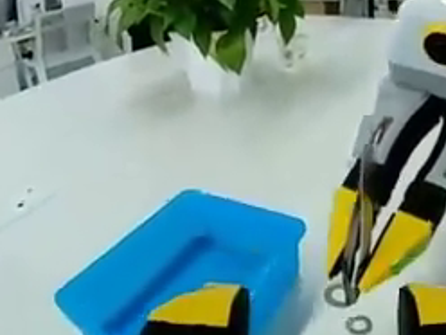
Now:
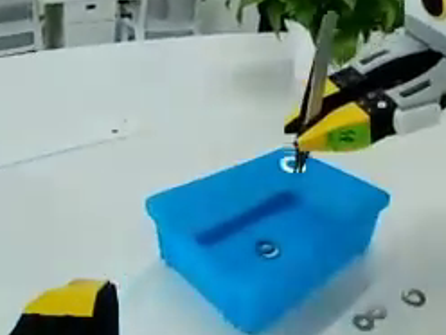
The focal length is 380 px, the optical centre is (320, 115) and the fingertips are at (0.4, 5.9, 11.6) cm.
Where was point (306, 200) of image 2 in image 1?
[221, 241]
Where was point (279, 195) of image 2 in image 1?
[193, 241]
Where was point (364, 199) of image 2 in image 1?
[279, 230]
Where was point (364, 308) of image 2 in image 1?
out of view
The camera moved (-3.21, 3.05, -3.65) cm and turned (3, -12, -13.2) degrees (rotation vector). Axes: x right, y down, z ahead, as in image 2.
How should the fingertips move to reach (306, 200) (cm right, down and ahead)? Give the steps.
Match in image 1: (221, 241)
Lens distortion: too large to triangulate
Depth by eye ≈ 37.1 cm
Right of the camera = (x - centre x) × depth / focal length = (306 - 320) × 37.1 / 380 = -1.4 cm
Down from the camera = (y - centre y) × depth / focal length = (200 - 115) × 37.1 / 380 = 8.3 cm
From the fingertips = (right, down, depth) - fingertips = (-1.4, 8.3, 37.1) - (0.4, 5.9, 11.6) = (-1.8, 2.4, 25.5) cm
Between the fingers? no
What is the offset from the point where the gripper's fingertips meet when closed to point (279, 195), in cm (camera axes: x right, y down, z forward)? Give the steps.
Match in image 1: (193, 241)
Lens distortion: too large to triangulate
Depth by eye ≈ 37.4 cm
Right of the camera = (x - centre x) × depth / focal length = (279 - 320) × 37.4 / 380 = -4.0 cm
Down from the camera = (y - centre y) × depth / focal length = (195 - 115) × 37.4 / 380 = 7.9 cm
From the fingertips = (right, down, depth) - fingertips = (-4.0, 7.9, 37.4) - (0.4, 5.9, 11.6) = (-4.4, 2.0, 25.8) cm
Between the fingers? no
